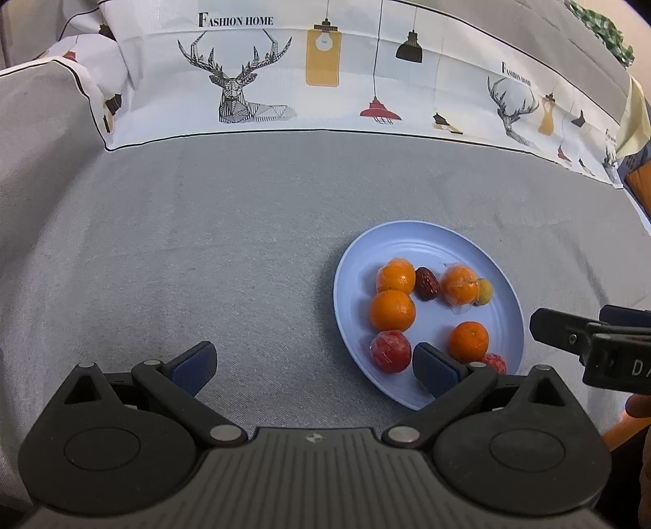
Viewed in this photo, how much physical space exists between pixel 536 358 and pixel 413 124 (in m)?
0.427

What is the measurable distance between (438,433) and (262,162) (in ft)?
1.174

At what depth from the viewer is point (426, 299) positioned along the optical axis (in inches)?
10.66

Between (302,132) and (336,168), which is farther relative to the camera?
(302,132)

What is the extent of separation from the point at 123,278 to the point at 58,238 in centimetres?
11.4

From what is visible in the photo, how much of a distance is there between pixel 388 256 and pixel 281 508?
0.268 metres

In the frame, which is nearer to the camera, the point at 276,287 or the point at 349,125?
the point at 276,287

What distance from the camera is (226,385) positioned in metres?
0.207

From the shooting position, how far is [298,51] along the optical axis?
0.416 m

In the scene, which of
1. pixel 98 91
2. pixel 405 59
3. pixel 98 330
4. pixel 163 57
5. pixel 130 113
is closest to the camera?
pixel 98 330

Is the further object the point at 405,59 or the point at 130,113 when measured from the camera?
the point at 405,59

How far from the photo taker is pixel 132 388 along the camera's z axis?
80mm

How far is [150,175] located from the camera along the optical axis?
1.043 feet

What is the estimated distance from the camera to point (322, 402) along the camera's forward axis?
8.26 inches

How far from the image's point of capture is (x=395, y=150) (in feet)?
1.371

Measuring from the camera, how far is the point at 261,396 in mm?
206

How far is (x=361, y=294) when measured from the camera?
26.4cm

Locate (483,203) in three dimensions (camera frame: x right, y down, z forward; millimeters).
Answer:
(239, -98, 379)

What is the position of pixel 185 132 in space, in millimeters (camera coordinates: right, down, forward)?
(-191, -203, 377)

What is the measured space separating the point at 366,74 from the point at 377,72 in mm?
23

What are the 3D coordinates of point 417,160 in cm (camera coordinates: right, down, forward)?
(14.9, -16.5, 41.1)

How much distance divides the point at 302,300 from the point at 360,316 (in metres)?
0.051

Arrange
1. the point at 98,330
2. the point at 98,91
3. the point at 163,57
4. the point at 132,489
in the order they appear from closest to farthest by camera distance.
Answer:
1. the point at 132,489
2. the point at 98,330
3. the point at 98,91
4. the point at 163,57
